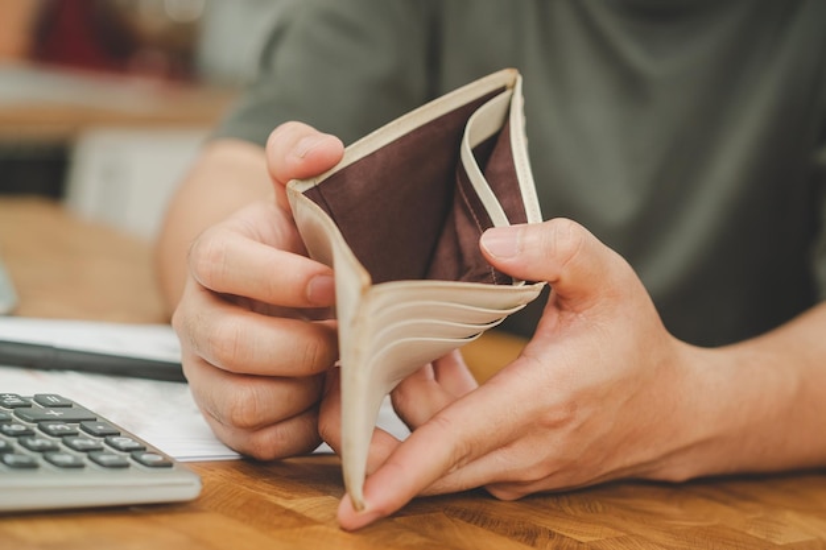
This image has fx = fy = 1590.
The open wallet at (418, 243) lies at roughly 437 millimetres from the camera.
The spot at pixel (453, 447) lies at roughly 386 millimetres from the camera.
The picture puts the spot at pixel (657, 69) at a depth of 642 millimetres.
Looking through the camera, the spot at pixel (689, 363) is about 452 millimetres away.
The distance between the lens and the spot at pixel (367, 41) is 642 millimetres.
